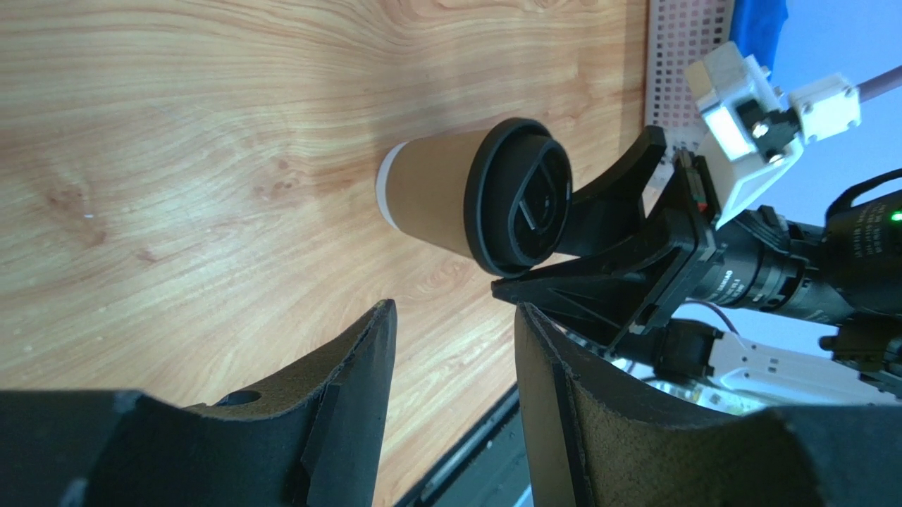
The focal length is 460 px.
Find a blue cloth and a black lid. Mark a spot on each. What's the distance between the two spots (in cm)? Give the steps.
Blue cloth: pixel (759, 37), depth ≈ 50.6 cm
Black lid: pixel (521, 178), depth ≈ 23.1 cm
Offset in the image plane ≈ 36.8 cm
Depth offset = 50.6 - 23.1 = 27.5 cm
Distance = sqrt(offset in the image plane^2 + depth offset^2) = sqrt(36.8^2 + 27.5^2) = 45.9 cm
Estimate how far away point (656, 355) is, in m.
0.617
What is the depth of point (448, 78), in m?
0.326
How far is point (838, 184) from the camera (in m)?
0.695
